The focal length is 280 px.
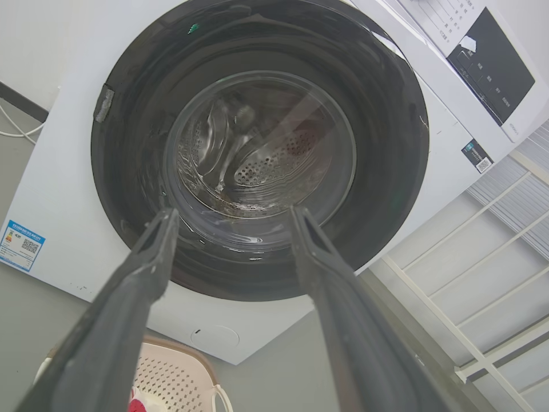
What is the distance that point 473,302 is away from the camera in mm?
1804

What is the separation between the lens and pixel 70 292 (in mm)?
539

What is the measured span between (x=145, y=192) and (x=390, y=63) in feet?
1.27

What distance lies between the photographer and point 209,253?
50.1 centimetres

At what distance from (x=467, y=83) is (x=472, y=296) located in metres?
1.78

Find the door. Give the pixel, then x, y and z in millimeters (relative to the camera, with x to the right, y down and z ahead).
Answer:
(258, 148), at (-28, -100, 485)

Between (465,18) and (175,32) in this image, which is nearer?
(175,32)

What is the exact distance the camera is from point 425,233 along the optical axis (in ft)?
5.91

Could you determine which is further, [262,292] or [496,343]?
[496,343]

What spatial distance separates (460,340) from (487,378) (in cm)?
24.2

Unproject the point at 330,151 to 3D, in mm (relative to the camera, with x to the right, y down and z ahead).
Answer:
(91, -90, 475)

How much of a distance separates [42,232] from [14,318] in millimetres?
176

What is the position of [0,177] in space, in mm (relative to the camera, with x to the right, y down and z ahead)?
(-711, -74, 635)

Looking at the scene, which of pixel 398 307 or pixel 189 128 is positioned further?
pixel 398 307

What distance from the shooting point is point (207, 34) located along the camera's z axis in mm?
323

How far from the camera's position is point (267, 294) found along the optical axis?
536 mm

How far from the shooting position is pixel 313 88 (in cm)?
40.2

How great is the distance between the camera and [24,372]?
42.2 centimetres
